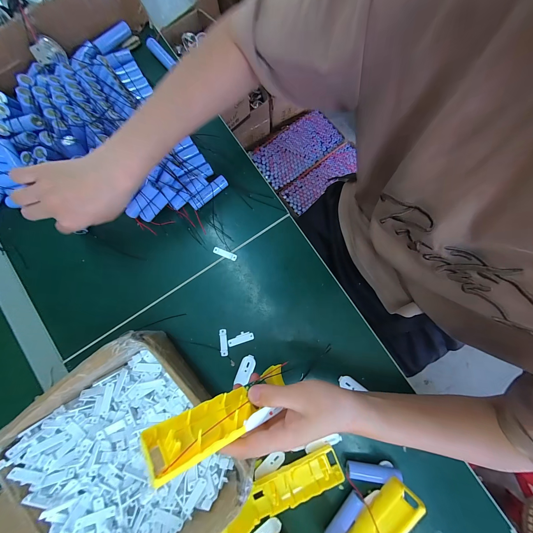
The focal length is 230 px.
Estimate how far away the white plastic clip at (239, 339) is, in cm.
33.8
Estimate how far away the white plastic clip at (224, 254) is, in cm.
35.4
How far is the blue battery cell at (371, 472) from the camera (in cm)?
30.4
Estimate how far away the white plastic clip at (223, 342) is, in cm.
33.9
